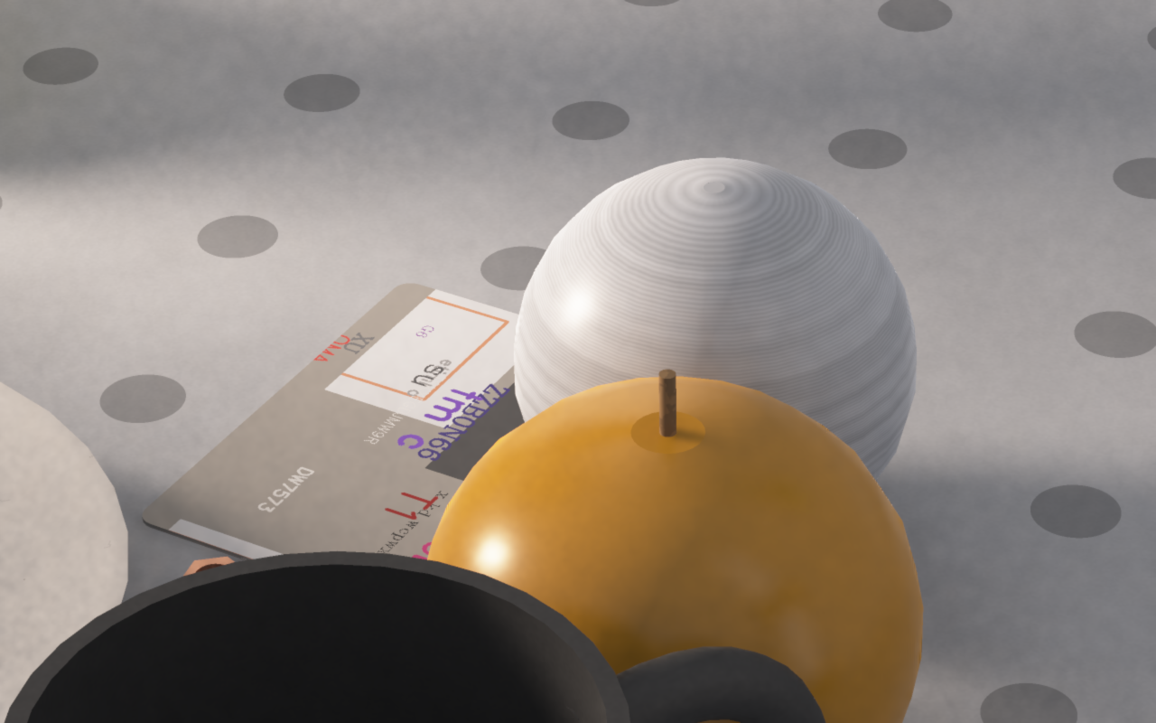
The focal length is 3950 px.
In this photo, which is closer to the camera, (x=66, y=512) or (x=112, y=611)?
(x=112, y=611)

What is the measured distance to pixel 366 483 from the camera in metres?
0.683

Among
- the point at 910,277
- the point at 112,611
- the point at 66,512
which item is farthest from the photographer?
the point at 910,277

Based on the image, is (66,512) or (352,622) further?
(66,512)

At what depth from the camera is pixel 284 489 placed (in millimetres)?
683

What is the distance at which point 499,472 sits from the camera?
22.78 inches

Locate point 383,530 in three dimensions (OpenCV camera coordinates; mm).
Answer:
(-33, 29, 672)

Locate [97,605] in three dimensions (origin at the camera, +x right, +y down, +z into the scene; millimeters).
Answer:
(-76, 39, 628)

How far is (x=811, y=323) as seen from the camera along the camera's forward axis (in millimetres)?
625

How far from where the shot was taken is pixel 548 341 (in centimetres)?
63.6

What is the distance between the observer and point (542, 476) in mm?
572

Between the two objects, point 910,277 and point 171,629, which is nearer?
point 171,629

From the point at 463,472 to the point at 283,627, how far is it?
0.478 feet

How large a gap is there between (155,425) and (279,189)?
0.268 feet

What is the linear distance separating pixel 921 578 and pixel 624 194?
3.24 inches

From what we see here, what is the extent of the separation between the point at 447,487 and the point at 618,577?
0.127 metres

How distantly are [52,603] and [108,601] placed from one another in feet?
0.038

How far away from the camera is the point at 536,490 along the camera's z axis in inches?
22.46

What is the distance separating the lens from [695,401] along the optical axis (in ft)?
1.909

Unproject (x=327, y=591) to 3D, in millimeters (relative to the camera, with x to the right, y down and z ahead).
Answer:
(-34, 31, 540)

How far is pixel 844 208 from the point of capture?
2.120 feet

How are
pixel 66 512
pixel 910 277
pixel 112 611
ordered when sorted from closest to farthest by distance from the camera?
1. pixel 112 611
2. pixel 66 512
3. pixel 910 277

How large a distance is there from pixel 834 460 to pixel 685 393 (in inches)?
0.96
